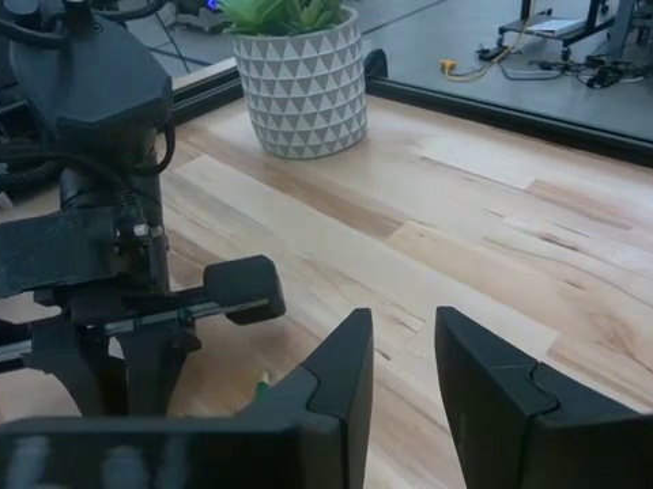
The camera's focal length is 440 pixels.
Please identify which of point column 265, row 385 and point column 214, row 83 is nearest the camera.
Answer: Point column 265, row 385.
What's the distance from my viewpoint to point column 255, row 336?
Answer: 0.304 m.
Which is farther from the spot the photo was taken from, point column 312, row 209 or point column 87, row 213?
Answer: Point column 312, row 209.
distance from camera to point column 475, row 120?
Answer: 0.500 m.
